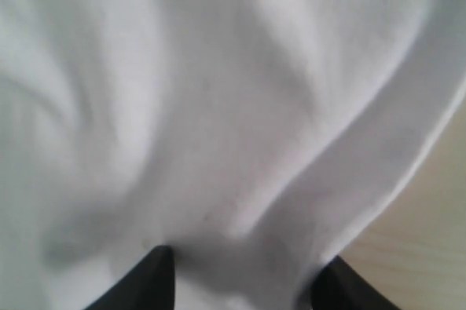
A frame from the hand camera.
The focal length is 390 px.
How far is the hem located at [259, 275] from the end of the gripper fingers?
7 mm
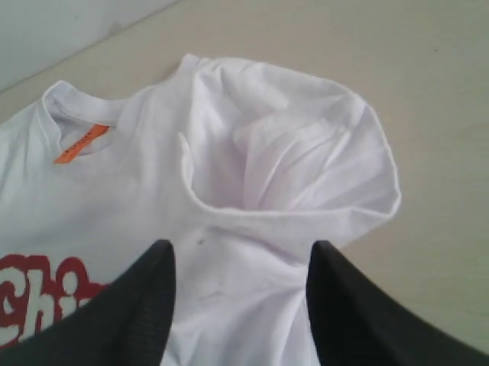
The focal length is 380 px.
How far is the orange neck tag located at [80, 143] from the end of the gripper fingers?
253 mm
